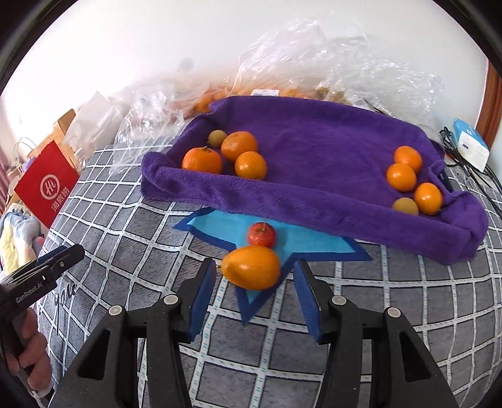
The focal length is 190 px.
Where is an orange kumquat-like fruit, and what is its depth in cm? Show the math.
Pixel: (251, 266)
Opposite edges: (250, 245), (250, 290)
Size in the image = 290 - 245 = 45 px
Real size ~ 3.0 cm
Depth = focal length * real size / size in the image = 190 * 3.0 / 45 = 12.7 cm
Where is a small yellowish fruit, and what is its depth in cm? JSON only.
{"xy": [217, 136], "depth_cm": 23.2}
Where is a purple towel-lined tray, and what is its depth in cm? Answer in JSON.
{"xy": [314, 150], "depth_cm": 21.9}
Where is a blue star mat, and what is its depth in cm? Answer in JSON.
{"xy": [314, 245], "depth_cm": 15.1}
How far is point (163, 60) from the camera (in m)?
0.345
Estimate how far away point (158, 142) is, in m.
0.275
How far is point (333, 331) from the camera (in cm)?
6.1
